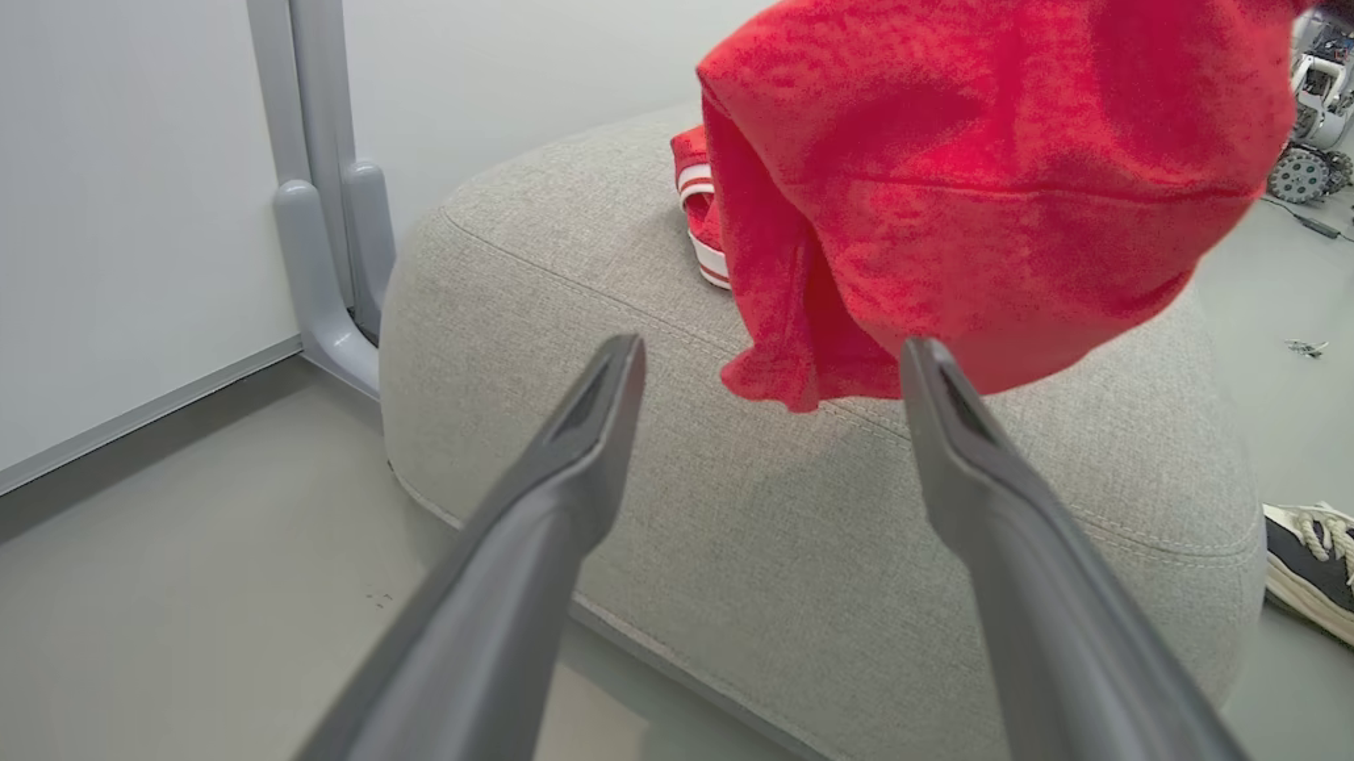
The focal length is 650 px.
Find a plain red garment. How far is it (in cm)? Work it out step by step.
Pixel: (995, 109)
Opposite edges: (711, 152), (1290, 105)
Span in the image = sqrt((1290 - 711)^2 + (152 - 105)^2) = 581 px
Physical span: about 12.4 cm
Depth = focal length * physical span / span in the image = 650 * 12.4 / 581 = 13.9 cm
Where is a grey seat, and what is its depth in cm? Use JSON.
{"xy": [773, 576], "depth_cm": 33.6}
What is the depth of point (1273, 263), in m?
2.090
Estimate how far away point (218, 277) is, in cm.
53.2
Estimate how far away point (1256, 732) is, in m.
0.572
